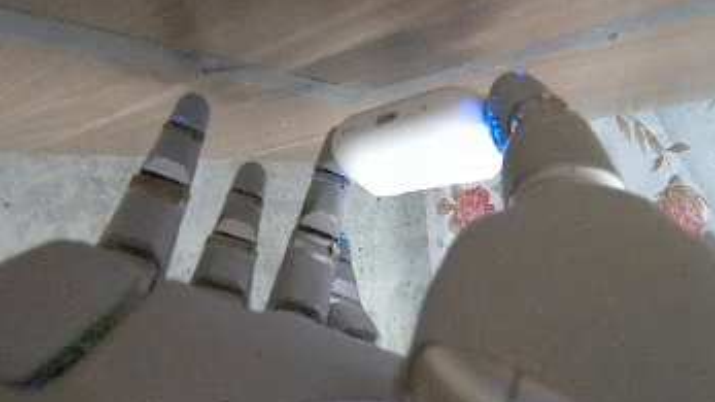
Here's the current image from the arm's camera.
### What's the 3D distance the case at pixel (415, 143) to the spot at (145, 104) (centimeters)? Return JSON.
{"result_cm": 13.9}

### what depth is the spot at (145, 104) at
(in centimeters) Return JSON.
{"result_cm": 20.8}

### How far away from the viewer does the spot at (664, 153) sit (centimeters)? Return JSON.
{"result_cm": 39.9}

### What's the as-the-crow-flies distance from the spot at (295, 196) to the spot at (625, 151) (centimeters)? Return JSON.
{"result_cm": 32.3}

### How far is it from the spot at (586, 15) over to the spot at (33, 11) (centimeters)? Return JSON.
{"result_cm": 16.4}

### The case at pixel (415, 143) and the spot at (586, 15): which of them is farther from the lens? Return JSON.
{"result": "spot at (586, 15)"}

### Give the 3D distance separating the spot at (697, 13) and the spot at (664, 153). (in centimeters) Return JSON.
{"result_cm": 27.1}

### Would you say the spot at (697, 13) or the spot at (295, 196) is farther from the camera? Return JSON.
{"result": "spot at (295, 196)"}

